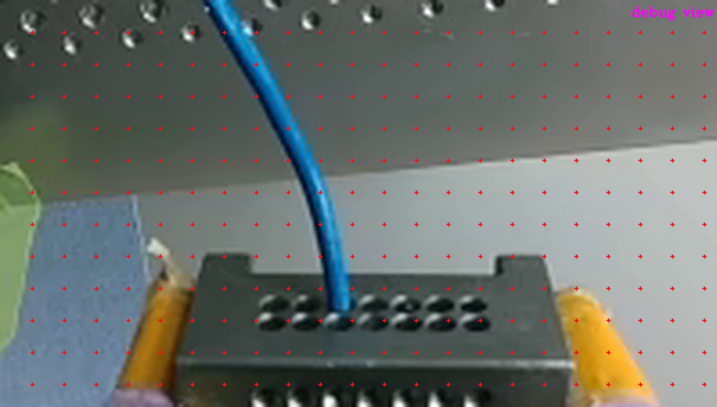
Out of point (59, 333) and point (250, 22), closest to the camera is point (250, 22).
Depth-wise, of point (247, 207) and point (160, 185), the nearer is point (160, 185).
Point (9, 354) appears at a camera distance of 0.572 m.
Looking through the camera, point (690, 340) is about 0.576 m away.
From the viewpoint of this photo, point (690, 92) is 0.374 m away.
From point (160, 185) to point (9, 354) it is 0.221 m.
